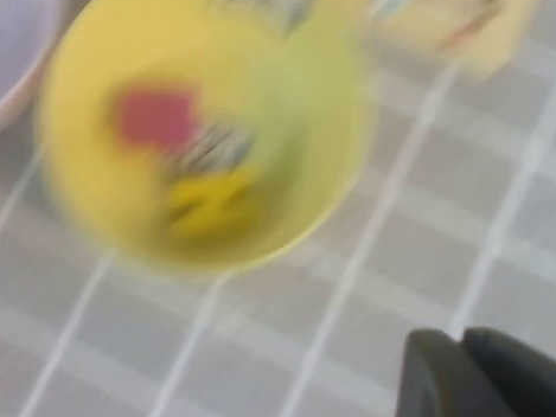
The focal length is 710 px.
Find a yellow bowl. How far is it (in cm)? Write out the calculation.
Position in the image: (166, 25)
Edges: (53, 62), (357, 171)
Size in pixels = sqrt((357 - 53)^2 + (171 - 62)^2) = 323 px
True size ≈ 12.4 cm
Distance = focal length * true size / size in pixels = 710 * 12.4 / 323 = 27.3 cm
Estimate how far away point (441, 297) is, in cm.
30.3
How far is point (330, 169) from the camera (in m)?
0.275
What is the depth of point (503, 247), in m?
0.307
